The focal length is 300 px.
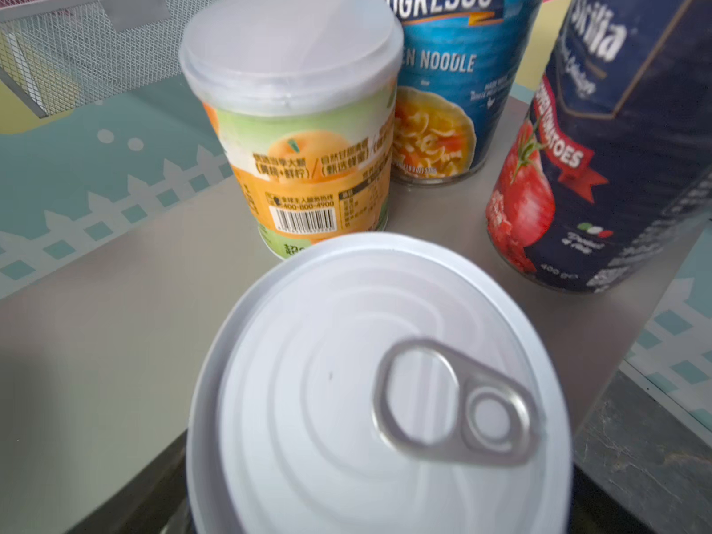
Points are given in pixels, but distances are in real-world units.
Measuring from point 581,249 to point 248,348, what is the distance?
0.408ft

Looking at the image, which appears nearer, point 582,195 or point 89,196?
point 582,195

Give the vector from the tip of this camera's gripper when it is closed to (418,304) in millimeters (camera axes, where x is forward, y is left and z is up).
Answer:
(-16, -16, 37)

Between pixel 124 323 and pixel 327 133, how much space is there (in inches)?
4.94

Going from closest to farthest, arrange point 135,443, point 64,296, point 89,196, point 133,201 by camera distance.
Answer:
point 135,443 < point 64,296 < point 89,196 < point 133,201

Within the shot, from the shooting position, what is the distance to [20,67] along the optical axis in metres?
0.258

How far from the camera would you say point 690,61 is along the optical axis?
65mm

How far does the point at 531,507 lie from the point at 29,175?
639mm

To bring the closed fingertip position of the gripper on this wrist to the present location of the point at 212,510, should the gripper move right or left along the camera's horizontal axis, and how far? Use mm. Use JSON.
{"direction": "left", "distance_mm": 30}

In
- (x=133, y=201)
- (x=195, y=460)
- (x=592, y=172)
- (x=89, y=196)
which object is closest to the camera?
(x=195, y=460)

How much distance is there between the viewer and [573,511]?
0.067 m

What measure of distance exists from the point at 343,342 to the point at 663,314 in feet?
1.767

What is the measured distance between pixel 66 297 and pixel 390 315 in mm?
165

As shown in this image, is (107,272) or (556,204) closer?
(556,204)

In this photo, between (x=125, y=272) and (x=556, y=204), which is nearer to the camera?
(x=556, y=204)

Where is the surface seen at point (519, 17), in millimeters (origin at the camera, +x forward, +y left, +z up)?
(112, -64, 92)

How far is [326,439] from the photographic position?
0.066m

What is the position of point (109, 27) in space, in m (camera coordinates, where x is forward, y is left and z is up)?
(0.267, 0.224, 0.204)

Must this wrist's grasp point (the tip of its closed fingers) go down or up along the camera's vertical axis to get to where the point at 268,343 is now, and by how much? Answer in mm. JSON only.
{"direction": "up", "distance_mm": 28}

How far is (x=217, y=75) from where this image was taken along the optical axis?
0.086 meters

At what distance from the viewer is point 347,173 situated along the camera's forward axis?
109mm

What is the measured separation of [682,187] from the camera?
0.085 metres

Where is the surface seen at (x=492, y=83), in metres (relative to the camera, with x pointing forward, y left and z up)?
(0.132, -0.062, 0.078)

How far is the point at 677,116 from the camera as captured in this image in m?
0.074

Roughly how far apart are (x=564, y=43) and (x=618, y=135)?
1.38 inches

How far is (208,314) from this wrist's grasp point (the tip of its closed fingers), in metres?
0.087

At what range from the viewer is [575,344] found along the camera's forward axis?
0.418ft
